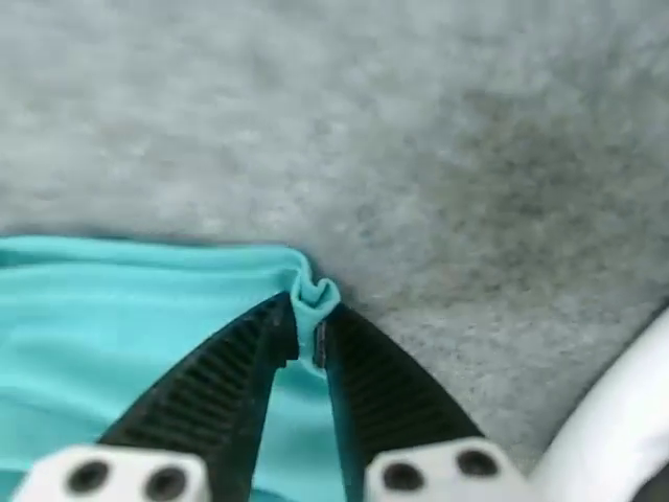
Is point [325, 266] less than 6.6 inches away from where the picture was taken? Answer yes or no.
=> yes
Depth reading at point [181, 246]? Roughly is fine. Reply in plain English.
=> Point [181, 246] sits about 5 inches away.
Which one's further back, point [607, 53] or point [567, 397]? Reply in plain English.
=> That would be point [567, 397].
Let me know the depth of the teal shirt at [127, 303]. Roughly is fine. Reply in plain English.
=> Its depth is about 5 inches.
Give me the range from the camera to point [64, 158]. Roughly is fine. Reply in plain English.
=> Depth: 4 inches.
